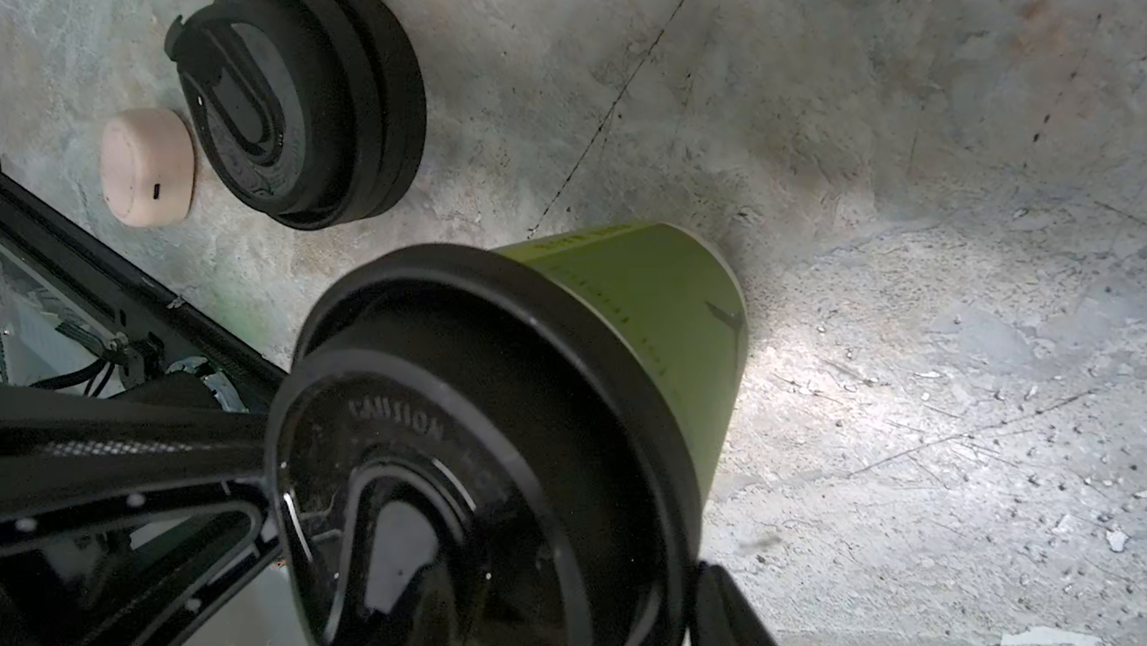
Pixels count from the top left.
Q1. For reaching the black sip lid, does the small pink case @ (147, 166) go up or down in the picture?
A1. down

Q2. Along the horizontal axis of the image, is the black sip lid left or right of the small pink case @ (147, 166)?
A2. right

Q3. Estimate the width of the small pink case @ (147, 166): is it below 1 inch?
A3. no

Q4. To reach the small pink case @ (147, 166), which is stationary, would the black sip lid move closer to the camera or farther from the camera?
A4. farther

